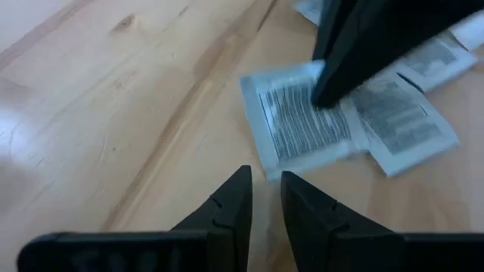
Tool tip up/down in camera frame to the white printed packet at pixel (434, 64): up
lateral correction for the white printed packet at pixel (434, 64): right
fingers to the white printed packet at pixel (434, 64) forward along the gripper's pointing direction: 7 cm
